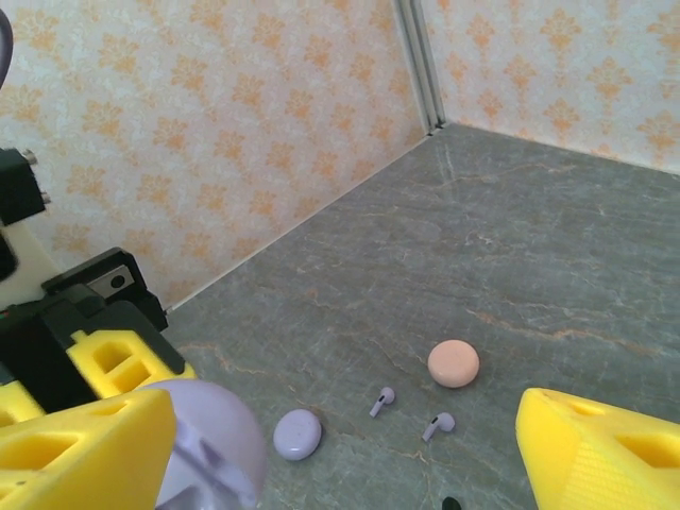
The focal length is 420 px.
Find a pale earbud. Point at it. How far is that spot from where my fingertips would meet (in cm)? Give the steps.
Where the fingertips would meet: pixel (345, 407), depth ≈ 9.3 cm
Pale earbud: pixel (442, 422), depth ≈ 37.2 cm
Ahead = object depth - fingertip depth = 37.2 - 9.3 = 27.9 cm
Right of the fingertips ≈ 8.8 cm
Down from the fingertips ≈ 11.9 cm
Distance = √(ahead² + right² + down²) = √(27.9² + 8.8² + 11.9²) = 31.6 cm
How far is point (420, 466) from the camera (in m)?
0.361
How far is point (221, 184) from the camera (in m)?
0.724
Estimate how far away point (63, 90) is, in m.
0.563
